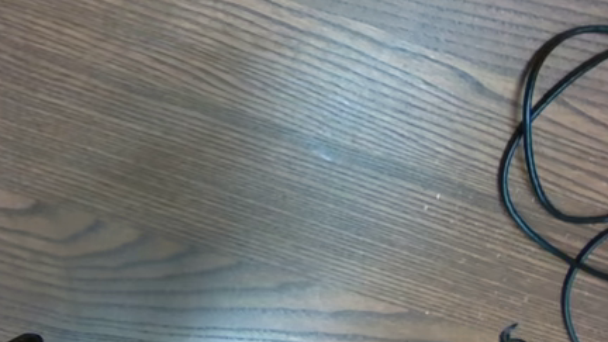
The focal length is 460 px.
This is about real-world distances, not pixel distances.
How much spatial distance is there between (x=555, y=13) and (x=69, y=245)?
33.9cm

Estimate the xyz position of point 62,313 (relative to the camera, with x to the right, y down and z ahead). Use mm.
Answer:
(-159, 93, 285)

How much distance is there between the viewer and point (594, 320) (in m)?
0.325

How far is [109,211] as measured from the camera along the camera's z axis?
28.2 centimetres

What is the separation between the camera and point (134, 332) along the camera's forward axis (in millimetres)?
292

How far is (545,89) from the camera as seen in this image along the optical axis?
30.4cm

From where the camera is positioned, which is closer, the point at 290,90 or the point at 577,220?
the point at 290,90

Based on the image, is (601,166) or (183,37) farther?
(601,166)

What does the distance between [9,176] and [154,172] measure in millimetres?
90

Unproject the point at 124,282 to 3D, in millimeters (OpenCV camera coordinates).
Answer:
(-117, 73, 288)

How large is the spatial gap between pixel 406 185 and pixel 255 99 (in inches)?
4.37

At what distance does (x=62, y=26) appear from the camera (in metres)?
0.268

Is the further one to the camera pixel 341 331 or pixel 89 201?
pixel 341 331

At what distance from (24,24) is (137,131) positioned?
0.090 m

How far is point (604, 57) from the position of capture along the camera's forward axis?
0.994 feet

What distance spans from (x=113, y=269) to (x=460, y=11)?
0.273 metres

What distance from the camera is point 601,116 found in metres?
0.309

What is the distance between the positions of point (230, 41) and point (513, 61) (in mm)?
177

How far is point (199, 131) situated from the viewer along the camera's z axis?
0.929 feet

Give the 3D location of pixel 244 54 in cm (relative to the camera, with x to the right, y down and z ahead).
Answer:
(-3.7, -7.1, 28.1)

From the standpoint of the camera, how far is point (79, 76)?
0.272m
